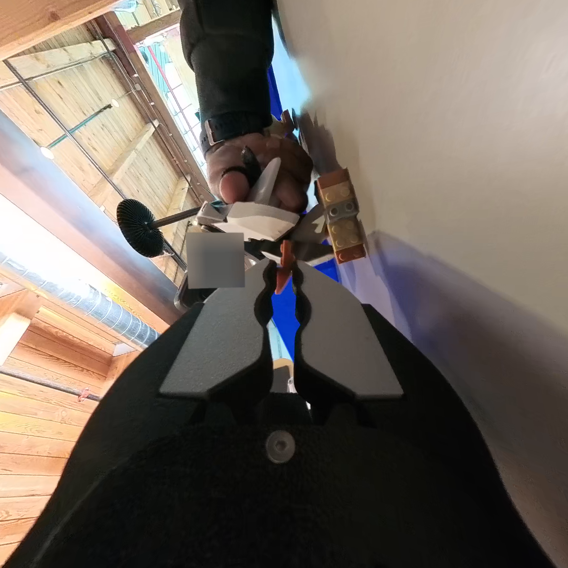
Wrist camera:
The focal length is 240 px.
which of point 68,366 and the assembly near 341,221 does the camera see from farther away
Point 68,366, it's more distant.
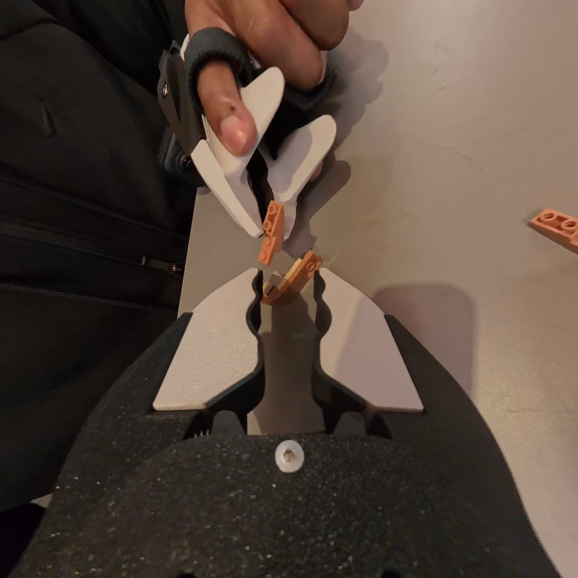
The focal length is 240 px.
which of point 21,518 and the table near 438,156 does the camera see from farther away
Point 21,518, it's more distant.
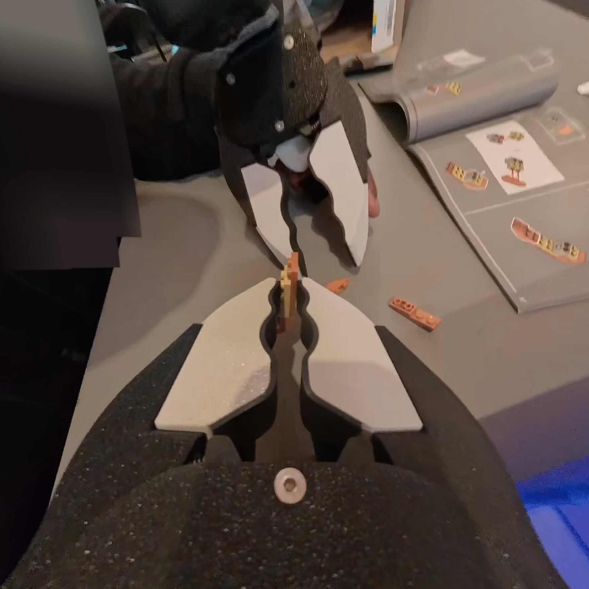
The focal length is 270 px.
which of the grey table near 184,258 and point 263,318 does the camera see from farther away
The grey table near 184,258, it's more distant.
